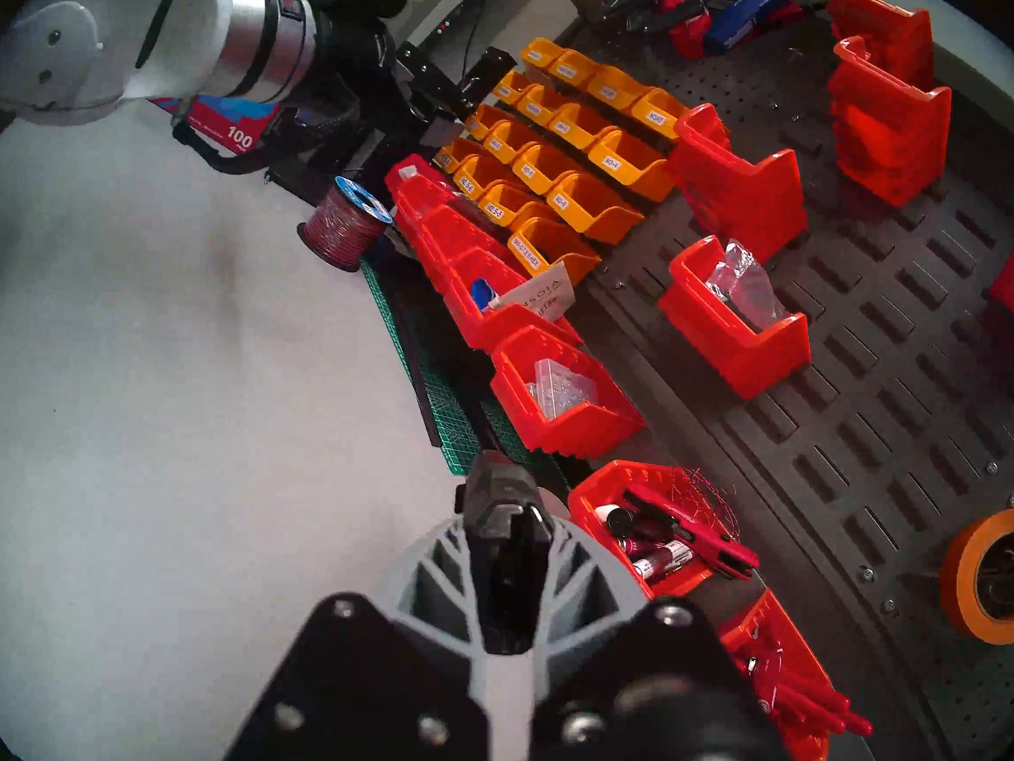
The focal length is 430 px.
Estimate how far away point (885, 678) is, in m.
0.304
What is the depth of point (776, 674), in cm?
26.5
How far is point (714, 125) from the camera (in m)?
0.366
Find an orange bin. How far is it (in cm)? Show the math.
Position in the image: (582, 199)
Edges: (559, 182), (624, 235)
Size in the image = sqrt((624 - 559)**2 + (235 - 182)**2) = 84 px
Physical size ~ 11.2 cm
Distance from the camera = focal length * physical size / size in the image = 430 * 11.2 / 84 = 57.3 cm
